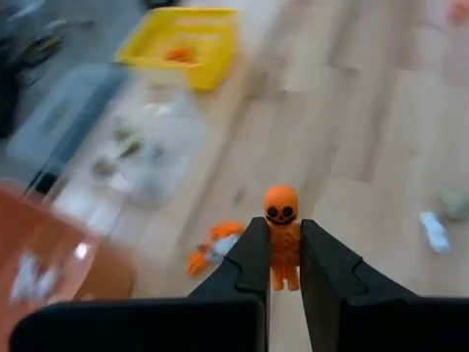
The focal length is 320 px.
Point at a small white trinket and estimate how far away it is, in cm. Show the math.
Position in the image: (434, 229)
Edges: (427, 211), (444, 252)
Size in pixels = sqrt((444 - 427)^2 + (252 - 211)^2) = 44 px
Physical size ≈ 3.6 cm
Depth = focal length * physical size / size in pixels = 320 * 3.6 / 44 = 26.2 cm
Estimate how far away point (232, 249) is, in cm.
8.1
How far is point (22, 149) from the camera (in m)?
0.38
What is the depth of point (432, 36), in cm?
38.1
